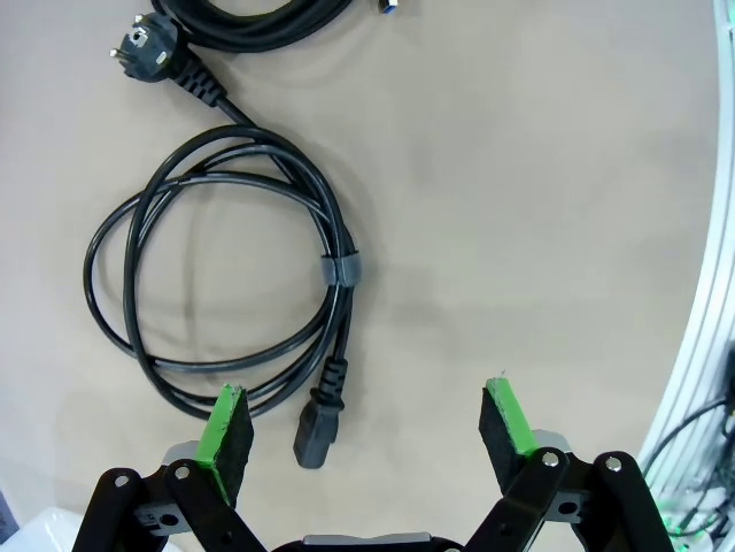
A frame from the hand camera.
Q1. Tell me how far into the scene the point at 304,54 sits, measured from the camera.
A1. 18.3 cm.

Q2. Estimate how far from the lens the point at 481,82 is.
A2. 18.3 cm.

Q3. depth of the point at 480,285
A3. 20.9 cm.

